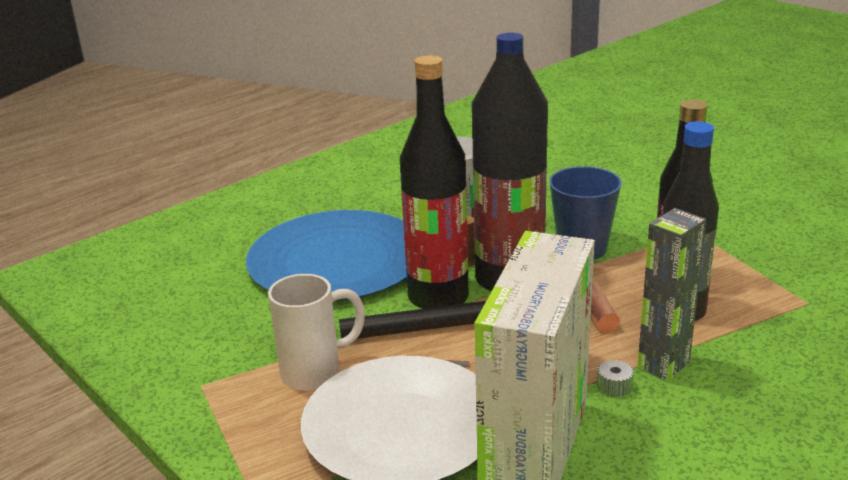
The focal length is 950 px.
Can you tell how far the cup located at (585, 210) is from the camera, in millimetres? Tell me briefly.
I'd estimate 1186 millimeters.

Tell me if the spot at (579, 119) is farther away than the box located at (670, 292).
Yes

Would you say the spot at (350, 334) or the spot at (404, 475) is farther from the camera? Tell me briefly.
The spot at (350, 334).

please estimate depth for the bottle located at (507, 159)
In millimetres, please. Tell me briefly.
1082 millimeters or so.

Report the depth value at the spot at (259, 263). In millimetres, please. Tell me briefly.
Around 1240 millimeters.

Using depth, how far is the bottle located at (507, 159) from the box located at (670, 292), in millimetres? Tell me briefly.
Roughly 245 millimeters.

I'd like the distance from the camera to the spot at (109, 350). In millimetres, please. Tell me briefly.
It's roughly 1104 millimeters from the lens.

